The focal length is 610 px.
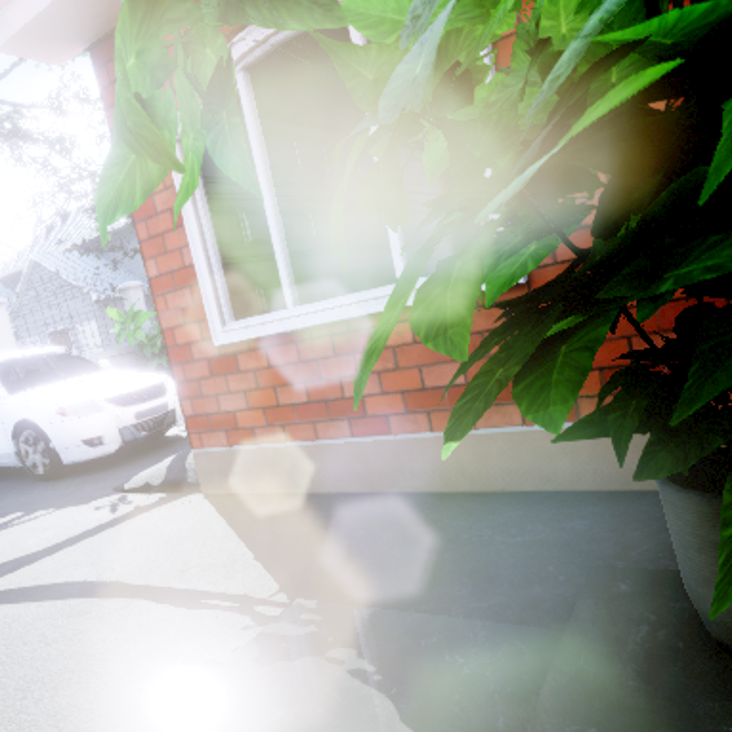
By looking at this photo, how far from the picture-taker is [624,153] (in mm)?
1356

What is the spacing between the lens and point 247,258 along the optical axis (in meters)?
4.95

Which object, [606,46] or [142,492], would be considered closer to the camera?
[606,46]

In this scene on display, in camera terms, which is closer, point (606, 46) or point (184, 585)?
point (606, 46)

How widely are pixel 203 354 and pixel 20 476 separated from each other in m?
4.09

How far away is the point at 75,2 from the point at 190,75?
3049 millimetres

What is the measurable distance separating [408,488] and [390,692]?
2018 millimetres

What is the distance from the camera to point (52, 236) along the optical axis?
101 feet

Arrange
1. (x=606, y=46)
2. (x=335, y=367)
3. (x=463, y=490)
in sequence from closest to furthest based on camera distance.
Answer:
(x=606, y=46) < (x=463, y=490) < (x=335, y=367)

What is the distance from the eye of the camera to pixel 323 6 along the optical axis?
1.34m

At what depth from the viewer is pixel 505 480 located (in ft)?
10.7

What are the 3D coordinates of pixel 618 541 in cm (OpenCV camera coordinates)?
(98, 70, 251)

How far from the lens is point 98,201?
943 mm

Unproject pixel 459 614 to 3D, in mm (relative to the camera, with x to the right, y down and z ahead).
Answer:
(320, 881, 2145)

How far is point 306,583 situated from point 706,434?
194 cm

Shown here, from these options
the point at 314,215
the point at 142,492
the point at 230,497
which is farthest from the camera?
the point at 314,215

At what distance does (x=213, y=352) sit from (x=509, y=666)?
2956 millimetres

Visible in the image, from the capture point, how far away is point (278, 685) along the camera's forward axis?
1636 mm

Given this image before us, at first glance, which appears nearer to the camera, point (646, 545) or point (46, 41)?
point (646, 545)

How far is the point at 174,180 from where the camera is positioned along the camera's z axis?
3845 mm

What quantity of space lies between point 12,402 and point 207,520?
369 cm

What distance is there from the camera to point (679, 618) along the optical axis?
1348mm

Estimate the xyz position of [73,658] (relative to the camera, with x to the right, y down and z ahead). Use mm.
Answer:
(-1180, 1181, 2251)
